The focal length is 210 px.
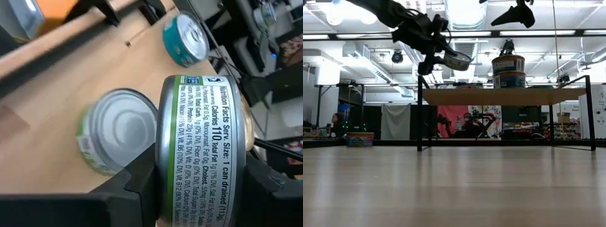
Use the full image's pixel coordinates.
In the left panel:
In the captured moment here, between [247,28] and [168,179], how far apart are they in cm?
87.0

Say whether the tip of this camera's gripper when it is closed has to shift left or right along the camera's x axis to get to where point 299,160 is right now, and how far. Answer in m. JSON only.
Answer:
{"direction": "right", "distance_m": 0.490}

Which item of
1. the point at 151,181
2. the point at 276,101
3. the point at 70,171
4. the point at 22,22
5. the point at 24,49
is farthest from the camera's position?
the point at 276,101

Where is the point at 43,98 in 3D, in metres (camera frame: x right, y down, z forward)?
(-0.163, -0.023, 0.329)

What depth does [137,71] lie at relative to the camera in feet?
0.894

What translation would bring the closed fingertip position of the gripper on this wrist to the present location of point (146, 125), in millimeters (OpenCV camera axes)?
(-26, -9, 75)

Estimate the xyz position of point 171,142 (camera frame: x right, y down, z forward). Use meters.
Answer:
(0.008, 0.011, 0.077)

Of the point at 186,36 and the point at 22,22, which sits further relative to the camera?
the point at 22,22

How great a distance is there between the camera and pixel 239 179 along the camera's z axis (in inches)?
2.83

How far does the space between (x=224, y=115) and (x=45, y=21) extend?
1.129 m

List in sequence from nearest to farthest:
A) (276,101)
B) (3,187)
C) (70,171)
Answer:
(70,171)
(3,187)
(276,101)

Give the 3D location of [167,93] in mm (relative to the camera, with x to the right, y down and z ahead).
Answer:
(7, -8, 88)

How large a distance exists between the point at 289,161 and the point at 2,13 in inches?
57.02

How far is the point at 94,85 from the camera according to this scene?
225 millimetres

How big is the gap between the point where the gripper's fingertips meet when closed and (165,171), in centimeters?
3.5

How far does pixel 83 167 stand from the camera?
19.6 cm

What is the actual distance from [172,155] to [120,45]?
1.382 feet

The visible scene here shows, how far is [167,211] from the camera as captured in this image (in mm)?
80

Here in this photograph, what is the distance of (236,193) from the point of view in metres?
0.074

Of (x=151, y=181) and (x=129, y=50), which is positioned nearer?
(x=151, y=181)

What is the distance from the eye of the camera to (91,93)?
220mm

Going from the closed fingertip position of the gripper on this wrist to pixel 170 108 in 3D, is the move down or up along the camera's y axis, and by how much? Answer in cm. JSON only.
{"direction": "up", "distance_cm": 2.2}

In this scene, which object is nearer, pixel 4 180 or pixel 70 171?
pixel 70 171

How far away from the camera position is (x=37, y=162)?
0.565 ft

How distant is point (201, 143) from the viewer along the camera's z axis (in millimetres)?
75

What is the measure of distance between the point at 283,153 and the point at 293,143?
2.707 meters

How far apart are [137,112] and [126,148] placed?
40 millimetres
